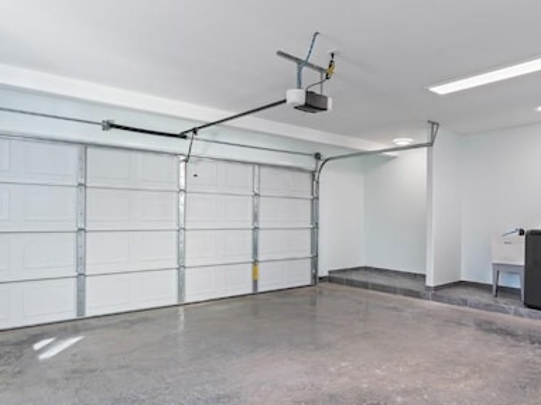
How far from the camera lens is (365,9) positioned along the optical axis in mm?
2660

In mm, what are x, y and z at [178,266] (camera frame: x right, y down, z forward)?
(-1244, 910, 5957)

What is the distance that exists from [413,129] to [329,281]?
3.34 meters

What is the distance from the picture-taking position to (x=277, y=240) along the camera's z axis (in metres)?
7.00

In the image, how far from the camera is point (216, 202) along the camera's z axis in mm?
6334

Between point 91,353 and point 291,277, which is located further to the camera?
point 291,277

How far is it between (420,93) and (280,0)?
2.37 metres

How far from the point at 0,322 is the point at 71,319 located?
2.11ft

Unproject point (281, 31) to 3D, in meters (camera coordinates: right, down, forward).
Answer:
(0.11, -1.33, 3.12)

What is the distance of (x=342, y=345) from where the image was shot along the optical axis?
3874mm

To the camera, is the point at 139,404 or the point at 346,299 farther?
the point at 346,299

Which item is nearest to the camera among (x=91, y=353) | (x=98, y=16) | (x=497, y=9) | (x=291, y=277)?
(x=497, y=9)

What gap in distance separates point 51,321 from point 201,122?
9.90 ft

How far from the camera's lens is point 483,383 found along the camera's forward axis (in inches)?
109

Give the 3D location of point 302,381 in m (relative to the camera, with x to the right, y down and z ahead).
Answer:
(0.27, 1.39, 3.04)

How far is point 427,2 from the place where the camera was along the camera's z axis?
250 centimetres

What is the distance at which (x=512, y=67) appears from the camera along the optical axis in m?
3.38

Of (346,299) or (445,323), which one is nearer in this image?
(445,323)

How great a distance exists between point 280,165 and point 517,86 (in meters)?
4.02

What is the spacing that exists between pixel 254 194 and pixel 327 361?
3.70 m

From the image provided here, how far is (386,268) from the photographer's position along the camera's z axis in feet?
26.0

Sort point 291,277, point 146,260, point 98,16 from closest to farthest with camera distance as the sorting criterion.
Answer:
point 98,16
point 146,260
point 291,277

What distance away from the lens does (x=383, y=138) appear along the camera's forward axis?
23.6ft
